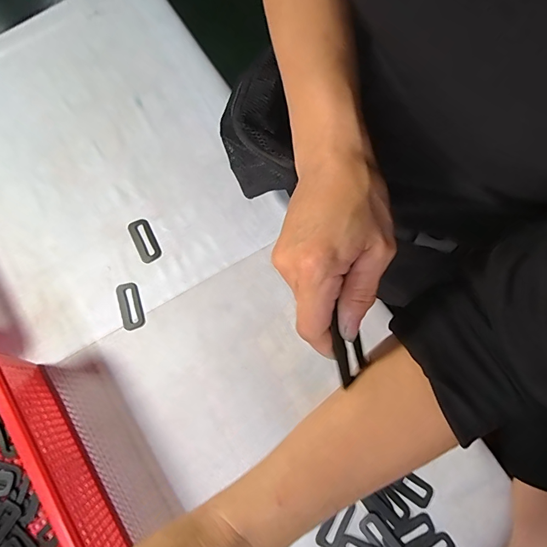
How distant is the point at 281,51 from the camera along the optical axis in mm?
254

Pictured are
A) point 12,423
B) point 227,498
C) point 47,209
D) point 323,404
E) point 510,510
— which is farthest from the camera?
point 47,209

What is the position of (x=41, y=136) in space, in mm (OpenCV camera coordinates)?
(-329, -195, 543)

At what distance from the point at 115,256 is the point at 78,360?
14.0 centimetres

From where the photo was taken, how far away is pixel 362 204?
0.20 meters

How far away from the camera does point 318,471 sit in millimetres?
214

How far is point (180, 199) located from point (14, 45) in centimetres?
35.8

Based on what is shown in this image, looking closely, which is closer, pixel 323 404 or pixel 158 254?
pixel 323 404

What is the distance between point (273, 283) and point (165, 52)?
38.5cm

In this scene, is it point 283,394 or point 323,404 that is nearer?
point 323,404

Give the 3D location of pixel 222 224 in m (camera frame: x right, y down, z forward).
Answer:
(-0.068, -0.066, 0.515)

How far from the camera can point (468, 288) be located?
9.24 inches

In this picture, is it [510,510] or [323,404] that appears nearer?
[323,404]

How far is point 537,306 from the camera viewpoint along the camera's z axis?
7.25 inches

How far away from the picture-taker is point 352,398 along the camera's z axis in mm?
230

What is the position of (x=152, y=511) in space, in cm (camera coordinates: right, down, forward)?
(-14.0, 27.6, 44.4)

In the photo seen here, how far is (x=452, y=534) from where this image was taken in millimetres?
438

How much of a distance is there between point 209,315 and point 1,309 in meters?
0.27

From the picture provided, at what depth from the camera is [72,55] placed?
576 millimetres

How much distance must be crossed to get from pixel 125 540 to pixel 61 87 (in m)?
0.61

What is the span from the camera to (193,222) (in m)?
0.52

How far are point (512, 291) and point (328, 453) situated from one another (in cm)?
13.3

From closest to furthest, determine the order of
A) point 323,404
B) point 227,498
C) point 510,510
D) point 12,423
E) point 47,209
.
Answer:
point 227,498 < point 323,404 < point 12,423 < point 510,510 < point 47,209
